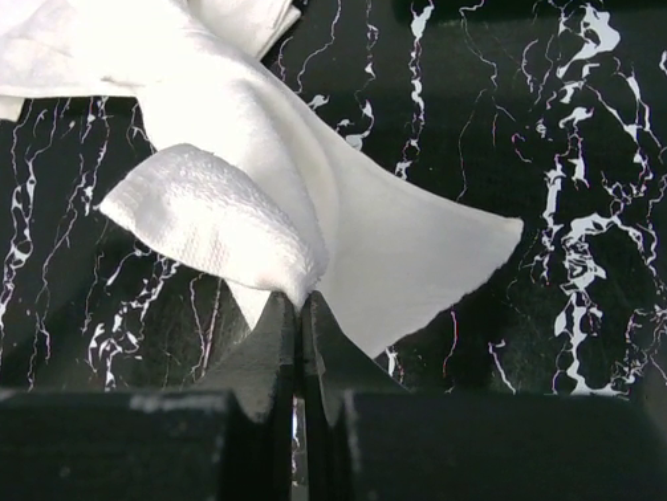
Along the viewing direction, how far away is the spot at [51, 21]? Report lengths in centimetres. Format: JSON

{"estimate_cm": 44.6}

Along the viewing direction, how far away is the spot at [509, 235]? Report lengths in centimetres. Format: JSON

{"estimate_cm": 36.1}

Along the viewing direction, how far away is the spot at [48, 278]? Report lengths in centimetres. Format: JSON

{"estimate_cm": 44.5}

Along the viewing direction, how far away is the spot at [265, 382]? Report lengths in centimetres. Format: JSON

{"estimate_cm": 8.3}

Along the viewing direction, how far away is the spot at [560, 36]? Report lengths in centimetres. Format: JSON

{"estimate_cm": 37.5}

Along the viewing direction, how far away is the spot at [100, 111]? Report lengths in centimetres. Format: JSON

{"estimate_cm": 45.8}

